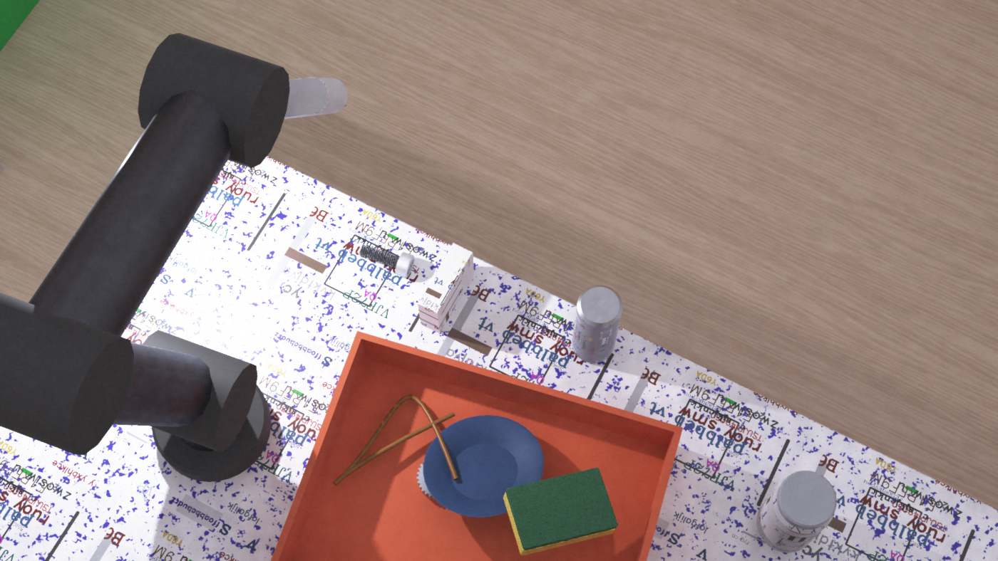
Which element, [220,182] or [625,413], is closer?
[625,413]

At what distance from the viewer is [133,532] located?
1643 mm

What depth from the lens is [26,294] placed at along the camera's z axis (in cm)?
258.4

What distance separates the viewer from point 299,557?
5.345 ft

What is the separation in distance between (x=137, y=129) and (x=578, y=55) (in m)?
0.877

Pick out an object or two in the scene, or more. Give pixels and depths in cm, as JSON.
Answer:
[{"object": "sponge", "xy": [559, 511], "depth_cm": 156.8}, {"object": "box", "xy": [446, 288], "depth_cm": 168.3}]

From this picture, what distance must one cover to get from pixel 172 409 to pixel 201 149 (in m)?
0.273

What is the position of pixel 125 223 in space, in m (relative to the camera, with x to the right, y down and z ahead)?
(-0.331, -0.051, 1.234)

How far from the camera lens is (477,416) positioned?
5.510ft

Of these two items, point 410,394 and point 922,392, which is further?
point 922,392

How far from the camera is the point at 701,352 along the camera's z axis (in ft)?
8.336

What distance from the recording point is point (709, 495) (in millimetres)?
1661

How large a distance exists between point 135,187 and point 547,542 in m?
0.608

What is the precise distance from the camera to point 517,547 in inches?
64.33

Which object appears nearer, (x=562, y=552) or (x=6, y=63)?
(x=562, y=552)

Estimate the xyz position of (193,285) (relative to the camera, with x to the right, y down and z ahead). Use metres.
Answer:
(-0.386, 0.006, 1.763)

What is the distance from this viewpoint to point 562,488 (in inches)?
62.30

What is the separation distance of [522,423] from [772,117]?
4.106 feet
